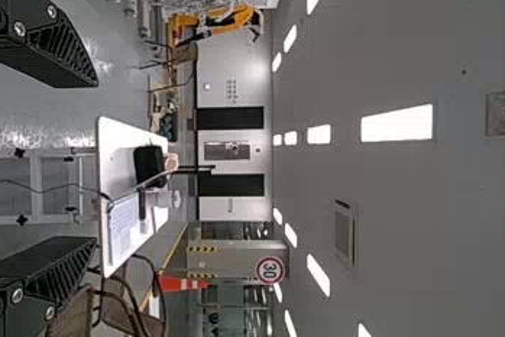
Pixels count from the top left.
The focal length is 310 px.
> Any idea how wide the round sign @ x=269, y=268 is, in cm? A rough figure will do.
42 centimeters
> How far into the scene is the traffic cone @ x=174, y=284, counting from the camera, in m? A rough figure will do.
4.61 meters
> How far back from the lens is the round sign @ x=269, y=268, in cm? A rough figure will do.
478 centimeters
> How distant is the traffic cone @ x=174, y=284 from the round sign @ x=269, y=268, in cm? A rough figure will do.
146 centimeters
